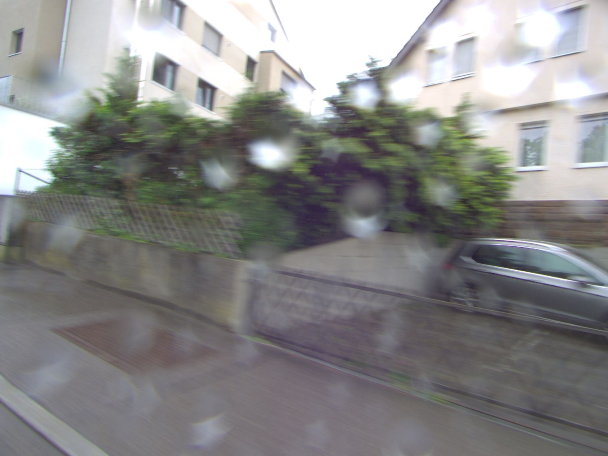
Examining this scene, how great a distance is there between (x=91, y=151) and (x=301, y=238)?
160 inches

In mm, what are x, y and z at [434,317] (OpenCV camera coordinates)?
(2560, 1672, 7136)

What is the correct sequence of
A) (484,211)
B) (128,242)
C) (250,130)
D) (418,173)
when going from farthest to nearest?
(484,211)
(418,173)
(128,242)
(250,130)

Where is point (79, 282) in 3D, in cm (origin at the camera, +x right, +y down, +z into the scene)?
(-396, 93, 689)

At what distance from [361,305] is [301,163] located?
2.96m

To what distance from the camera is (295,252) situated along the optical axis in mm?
5637

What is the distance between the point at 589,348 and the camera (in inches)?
229

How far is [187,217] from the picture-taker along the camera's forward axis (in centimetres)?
550

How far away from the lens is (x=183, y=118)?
5.82 meters

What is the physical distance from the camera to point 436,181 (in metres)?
6.98

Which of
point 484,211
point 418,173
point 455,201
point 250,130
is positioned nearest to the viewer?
point 250,130

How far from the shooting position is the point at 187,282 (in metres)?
5.35

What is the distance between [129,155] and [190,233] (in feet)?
7.51

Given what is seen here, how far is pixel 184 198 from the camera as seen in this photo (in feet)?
20.6

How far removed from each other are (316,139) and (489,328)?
4576 millimetres

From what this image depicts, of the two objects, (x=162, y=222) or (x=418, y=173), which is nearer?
(x=162, y=222)

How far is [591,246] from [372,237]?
5.65m

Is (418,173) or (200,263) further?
(418,173)

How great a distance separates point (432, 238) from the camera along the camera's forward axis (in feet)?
28.7

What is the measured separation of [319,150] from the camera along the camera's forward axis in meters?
5.10

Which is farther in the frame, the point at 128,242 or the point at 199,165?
the point at 128,242

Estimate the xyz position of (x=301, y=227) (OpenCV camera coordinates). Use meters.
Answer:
(-0.04, 0.00, 5.99)

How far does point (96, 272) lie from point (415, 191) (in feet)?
19.0
